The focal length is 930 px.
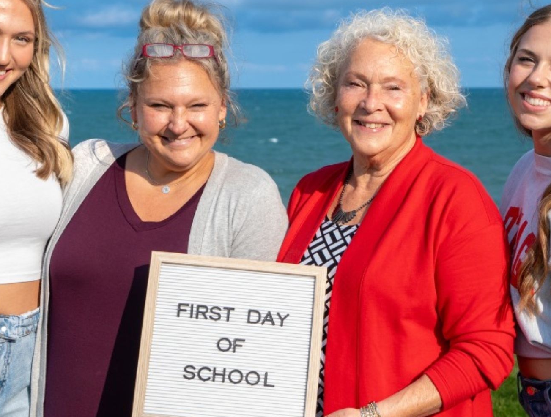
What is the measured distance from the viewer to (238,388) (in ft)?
10.4

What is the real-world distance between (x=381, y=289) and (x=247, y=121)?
3.14 feet

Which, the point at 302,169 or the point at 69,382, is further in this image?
the point at 302,169

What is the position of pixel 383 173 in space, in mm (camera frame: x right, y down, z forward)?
(423, -139, 3634)

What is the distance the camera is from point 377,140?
11.5 ft

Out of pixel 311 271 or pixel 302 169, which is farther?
pixel 302 169

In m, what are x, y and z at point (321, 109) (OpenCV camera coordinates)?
(0.19, -0.41, 3.87)

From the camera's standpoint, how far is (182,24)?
347 centimetres

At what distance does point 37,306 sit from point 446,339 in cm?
154

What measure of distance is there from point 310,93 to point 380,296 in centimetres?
109

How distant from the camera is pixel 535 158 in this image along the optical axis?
3.41 m

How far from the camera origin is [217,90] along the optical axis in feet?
11.5

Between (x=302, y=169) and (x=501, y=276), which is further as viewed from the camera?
(x=302, y=169)

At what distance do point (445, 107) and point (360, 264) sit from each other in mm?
799

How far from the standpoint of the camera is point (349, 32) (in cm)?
363

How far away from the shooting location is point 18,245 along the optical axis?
347 cm

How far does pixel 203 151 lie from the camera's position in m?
3.47

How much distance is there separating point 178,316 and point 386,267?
2.42ft

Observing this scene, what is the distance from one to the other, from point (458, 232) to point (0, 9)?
185 centimetres

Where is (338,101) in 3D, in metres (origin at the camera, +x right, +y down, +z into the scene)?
(0.24, -0.42, 3.62)

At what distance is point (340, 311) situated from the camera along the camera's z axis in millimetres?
3275
